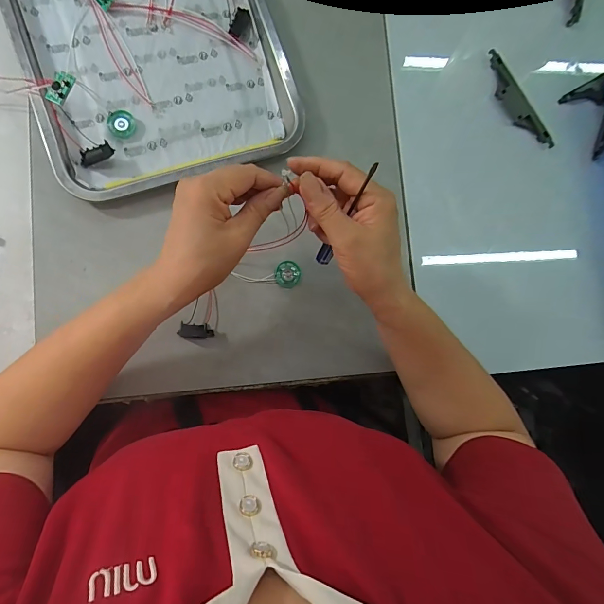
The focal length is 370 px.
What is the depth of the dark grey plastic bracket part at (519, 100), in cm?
45.4
